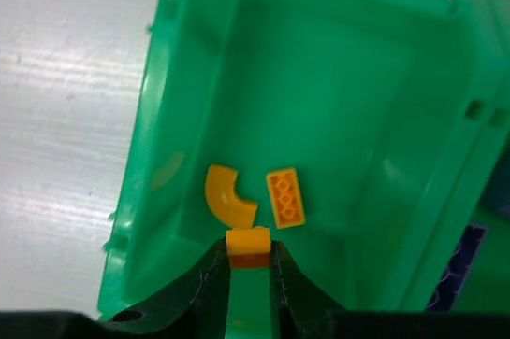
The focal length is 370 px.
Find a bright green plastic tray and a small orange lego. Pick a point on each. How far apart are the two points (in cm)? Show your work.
Bright green plastic tray: at (371, 86), depth ≈ 20.0 cm
Small orange lego: at (284, 184), depth ≈ 21.1 cm
Gap in the image plane ≈ 7.1 cm
Depth gap = 21.1 - 20.0 = 1.1 cm
Total distance = √(gap in the image plane² + depth gap²) = √(7.1² + 1.1²) = 7.2 cm
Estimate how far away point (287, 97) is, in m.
0.204
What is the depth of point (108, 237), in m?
0.231
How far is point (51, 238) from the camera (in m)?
0.233
